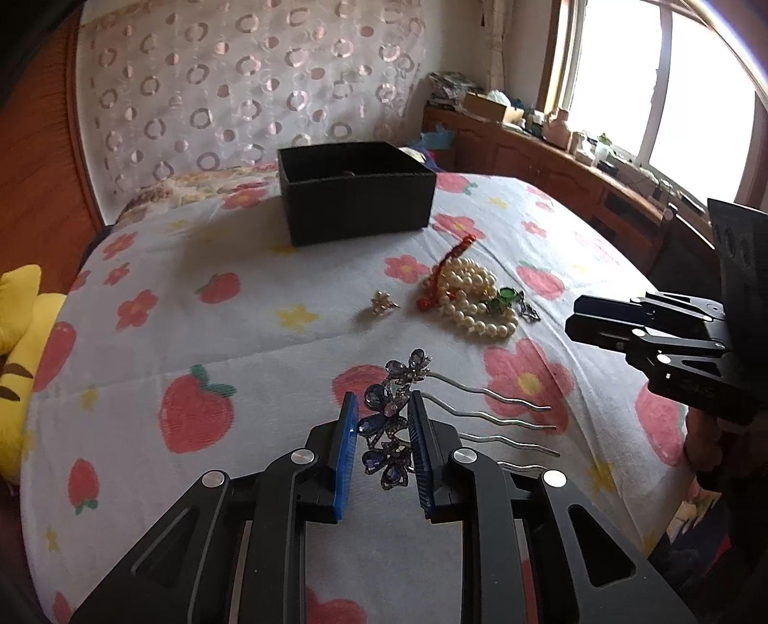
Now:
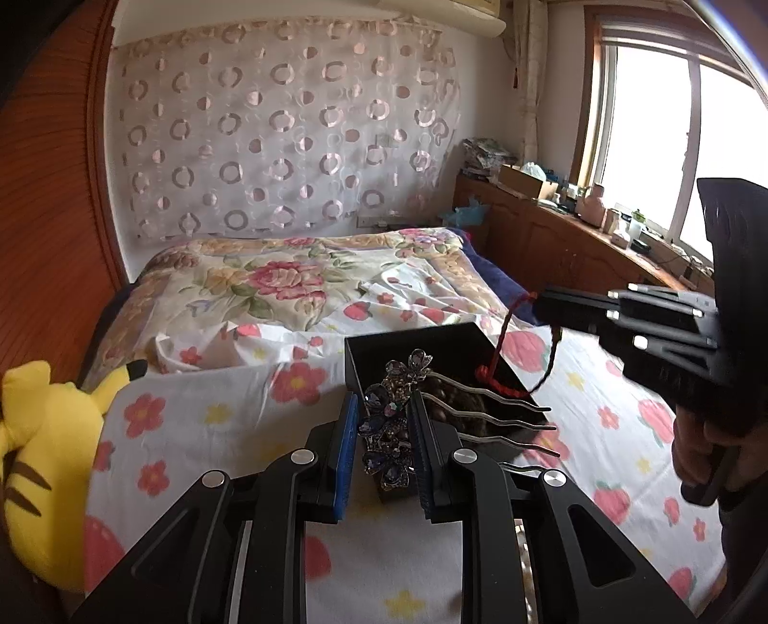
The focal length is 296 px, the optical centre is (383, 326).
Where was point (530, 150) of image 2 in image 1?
[496, 81]
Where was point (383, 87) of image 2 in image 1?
[347, 28]
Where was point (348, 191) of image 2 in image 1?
[316, 124]
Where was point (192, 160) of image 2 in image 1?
[162, 111]
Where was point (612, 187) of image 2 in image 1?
[580, 116]
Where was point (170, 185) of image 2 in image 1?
[142, 138]
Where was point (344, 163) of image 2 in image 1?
[311, 100]
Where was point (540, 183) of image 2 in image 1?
[504, 107]
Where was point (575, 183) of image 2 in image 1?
[541, 110]
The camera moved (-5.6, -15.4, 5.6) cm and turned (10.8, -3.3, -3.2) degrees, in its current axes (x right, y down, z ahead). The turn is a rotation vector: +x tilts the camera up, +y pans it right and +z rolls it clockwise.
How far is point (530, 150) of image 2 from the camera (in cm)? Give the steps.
Match in image 1: (496, 81)
Lens distortion: too large to triangulate
Depth by eye: about 160.9 cm
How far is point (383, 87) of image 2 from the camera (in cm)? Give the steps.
Match in image 1: (347, 28)
Lens distortion: too large to triangulate
Depth by eye: about 142.7 cm
